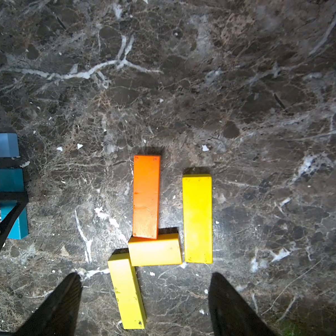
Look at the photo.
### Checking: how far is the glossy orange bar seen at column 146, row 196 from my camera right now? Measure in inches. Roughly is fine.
Close to 8 inches.

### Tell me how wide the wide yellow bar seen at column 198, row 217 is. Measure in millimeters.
Just about 30 millimeters.

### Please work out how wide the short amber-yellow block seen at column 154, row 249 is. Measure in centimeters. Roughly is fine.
Best guess: 3 centimeters.

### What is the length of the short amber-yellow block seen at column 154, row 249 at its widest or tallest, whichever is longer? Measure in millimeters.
Maybe 60 millimeters.

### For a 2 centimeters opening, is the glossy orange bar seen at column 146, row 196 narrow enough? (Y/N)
N

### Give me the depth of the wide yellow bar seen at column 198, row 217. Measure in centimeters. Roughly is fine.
Approximately 20 centimeters.

